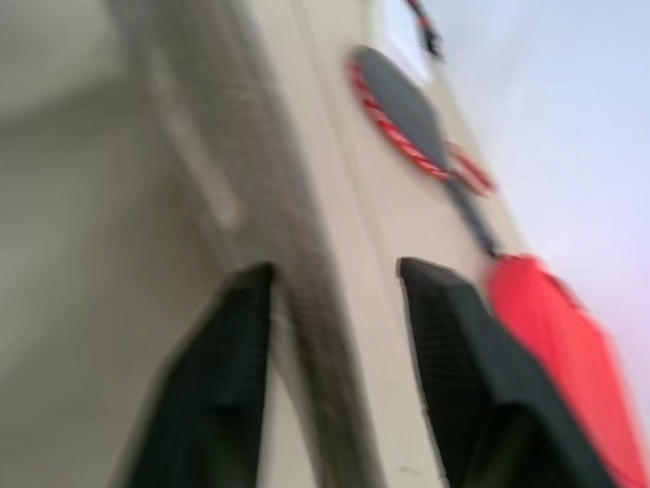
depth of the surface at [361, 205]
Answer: Around 294 mm.
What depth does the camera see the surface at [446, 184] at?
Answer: Close to 455 mm.
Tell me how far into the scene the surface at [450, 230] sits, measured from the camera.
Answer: It's roughly 399 mm from the lens.
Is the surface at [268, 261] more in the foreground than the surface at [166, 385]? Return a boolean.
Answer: false
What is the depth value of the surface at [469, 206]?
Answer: About 471 mm.
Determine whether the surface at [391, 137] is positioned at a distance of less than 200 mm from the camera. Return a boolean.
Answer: false
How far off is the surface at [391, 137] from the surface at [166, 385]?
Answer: It comes to 358 mm.
